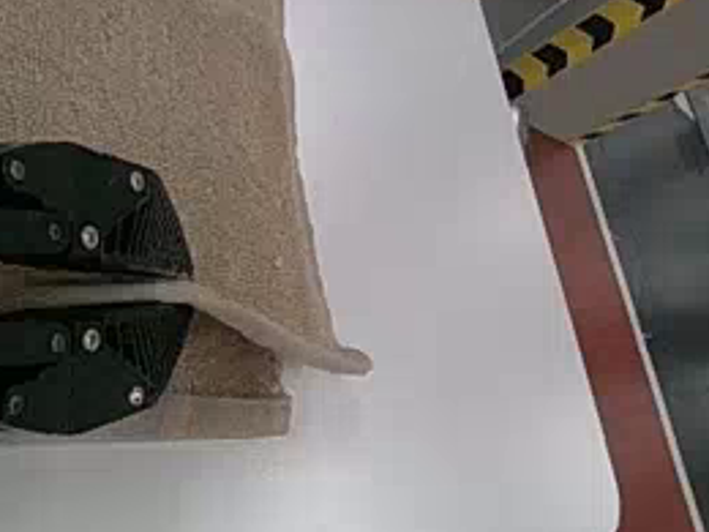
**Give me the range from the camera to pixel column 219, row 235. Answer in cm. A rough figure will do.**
27 centimeters

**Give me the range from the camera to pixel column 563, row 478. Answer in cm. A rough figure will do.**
38 centimeters

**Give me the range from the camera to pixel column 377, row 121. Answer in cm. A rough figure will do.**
38 centimeters

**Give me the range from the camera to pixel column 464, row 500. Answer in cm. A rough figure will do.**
31 centimeters

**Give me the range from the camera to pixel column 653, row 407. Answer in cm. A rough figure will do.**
260 centimeters

